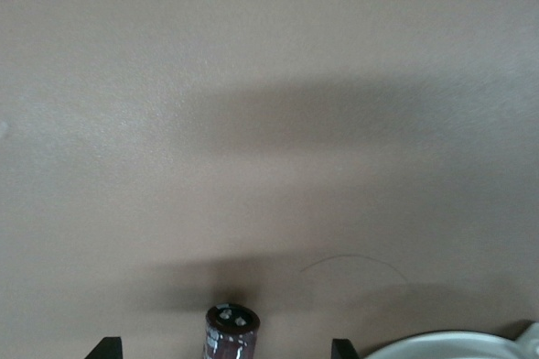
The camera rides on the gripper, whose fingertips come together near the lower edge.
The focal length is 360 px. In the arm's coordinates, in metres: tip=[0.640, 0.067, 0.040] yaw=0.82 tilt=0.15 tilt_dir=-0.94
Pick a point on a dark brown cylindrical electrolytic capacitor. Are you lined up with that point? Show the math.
Dark brown cylindrical electrolytic capacitor: pixel (232, 324)
Where the gripper would land: (229, 337)
Gap right in the image ≈ 0.002 m
Gap up in the image ≈ 0.003 m
Image right, in the arm's axes = (cos(yaw), sin(yaw)) = (cos(0.82), sin(0.82)) = (0.682, 0.731)
Image up, in the arm's axes = (-sin(yaw), cos(yaw)) = (-0.731, 0.682)
Move = gap right * image right + gap up * image up = 0.002 * (0.682, 0.731) + 0.003 * (-0.731, 0.682) = (-0.001, 0.004) m
Target = tip + move = (0.640, 0.067) + (-0.001, 0.004) = (0.639, 0.071) m
Length of the move = sqrt((-0.001)^2 + 0.004^2) = 0.004 m
Lined up (within 0.02 m)? 0.004 < 0.02, so yes
